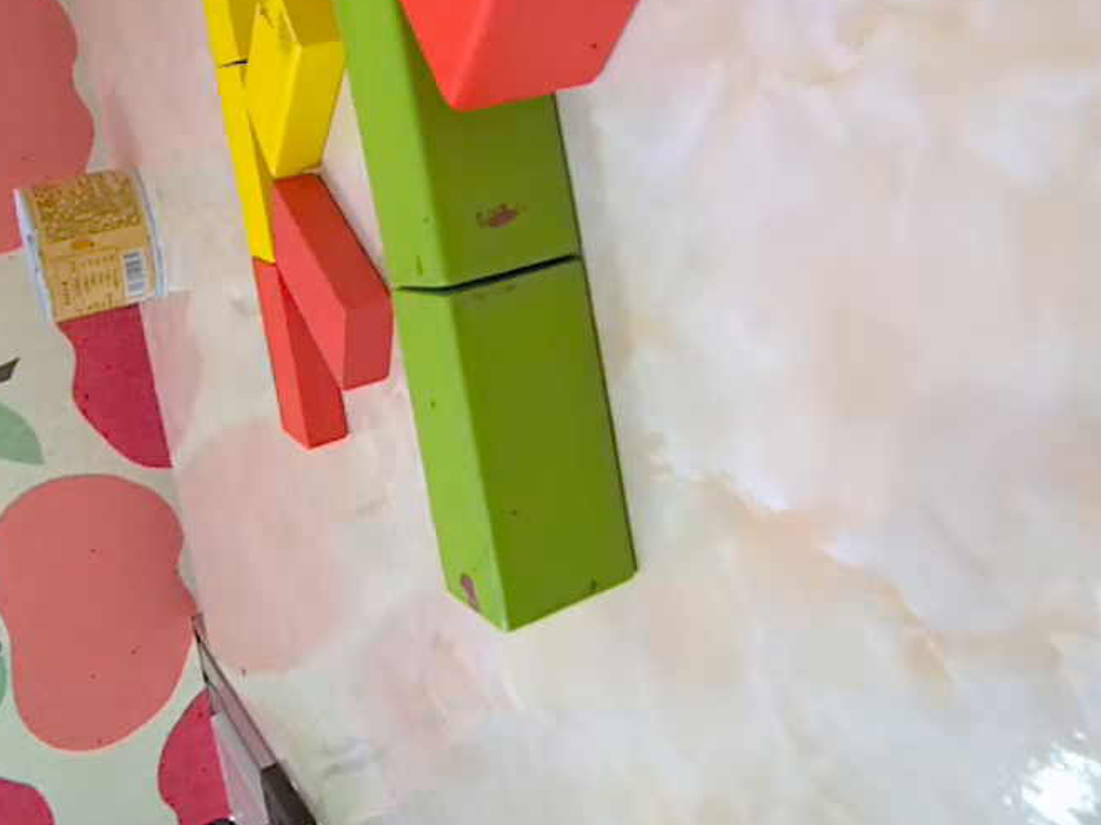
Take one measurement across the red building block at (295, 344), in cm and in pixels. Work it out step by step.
Physical size ≈ 5.4 cm
Edge pixels: (280, 278), (320, 447)
Size in the image = √((320 − 280)² + (447 − 278)²) = 174 px
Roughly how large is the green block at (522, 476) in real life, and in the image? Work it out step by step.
Physical size ≈ 6.0 cm
Edge pixels: (487, 282), (548, 614)
Size in the image = √((548 − 487)² + (614 − 282)²) = 338 px
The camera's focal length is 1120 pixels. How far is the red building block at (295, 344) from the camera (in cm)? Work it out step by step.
Depth = focal length × physical size / size in the image = 1120 × 5.4 / 174 = 34.8 cm
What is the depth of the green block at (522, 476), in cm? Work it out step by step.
Depth = focal length × physical size / size in the image = 1120 × 6.0 / 338 = 19.9 cm
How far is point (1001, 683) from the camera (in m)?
0.15
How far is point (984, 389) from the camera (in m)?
0.14
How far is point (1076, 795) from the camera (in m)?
0.14
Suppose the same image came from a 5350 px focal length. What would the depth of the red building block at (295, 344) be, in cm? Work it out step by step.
Depth = focal length × physical size / size in the image = 5350 × 5.4 / 174 = 166.0 cm
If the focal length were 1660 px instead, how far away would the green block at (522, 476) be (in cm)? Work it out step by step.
Depth = focal length × physical size / size in the image = 1660 × 6.0 / 338 = 29.5 cm
